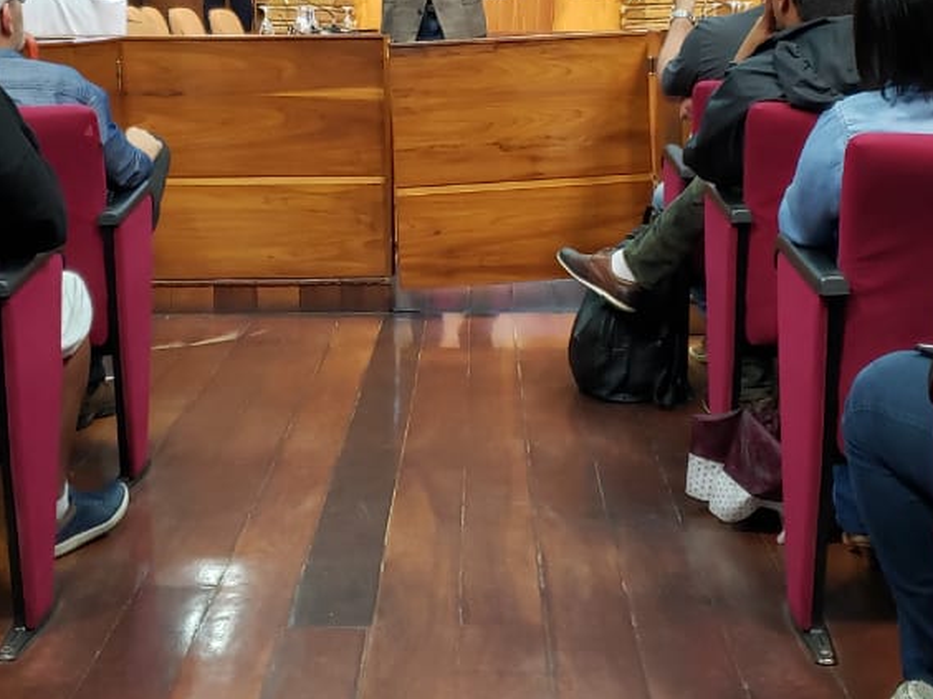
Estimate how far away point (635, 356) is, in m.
3.28
